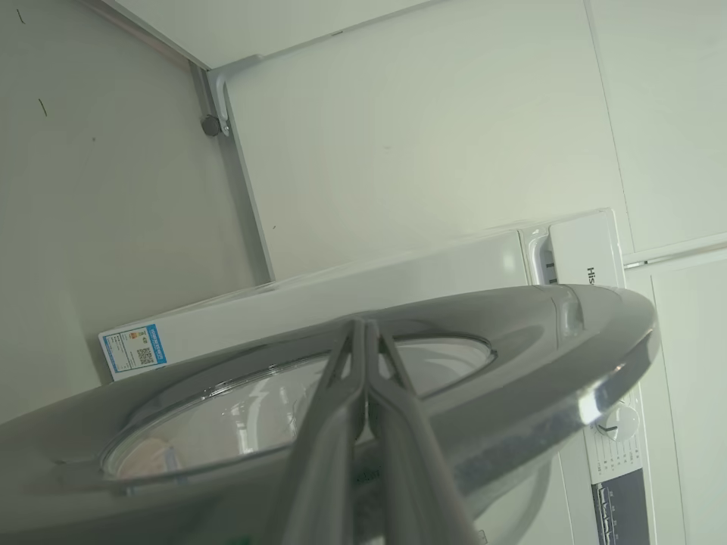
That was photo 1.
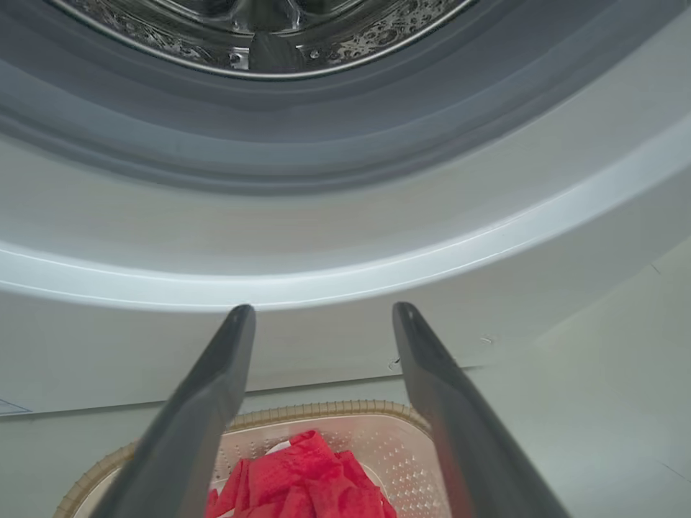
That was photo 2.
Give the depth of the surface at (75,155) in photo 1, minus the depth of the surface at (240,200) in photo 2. 0.475 meters
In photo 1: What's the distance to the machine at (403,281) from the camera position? 0.465 meters
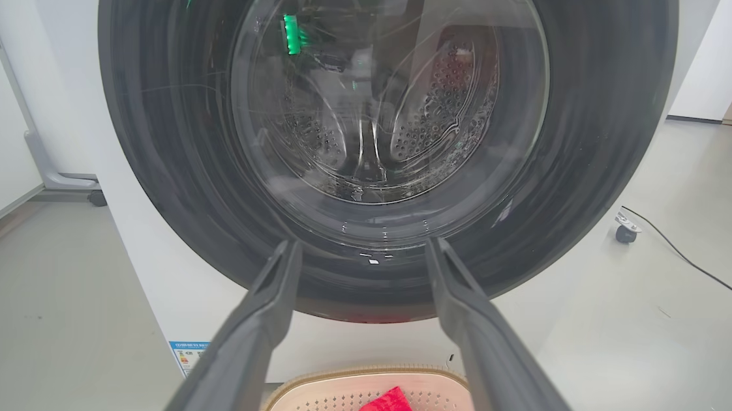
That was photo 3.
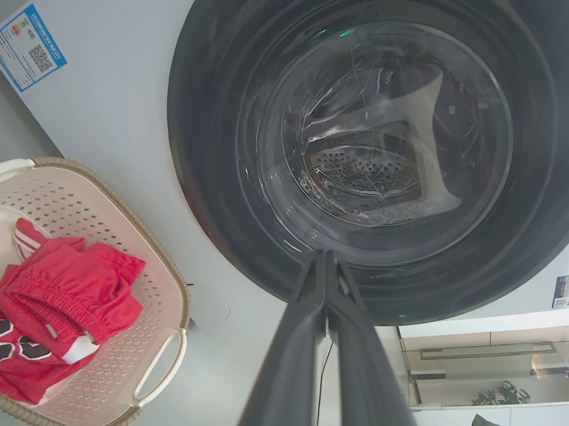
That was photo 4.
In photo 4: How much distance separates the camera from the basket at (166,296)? 0.434 meters
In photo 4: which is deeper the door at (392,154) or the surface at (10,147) the surface at (10,147)
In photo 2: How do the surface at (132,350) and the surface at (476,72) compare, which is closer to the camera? the surface at (476,72)
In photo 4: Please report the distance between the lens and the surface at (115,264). 0.393 meters
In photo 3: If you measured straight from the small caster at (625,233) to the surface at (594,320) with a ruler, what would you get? 0.412 meters
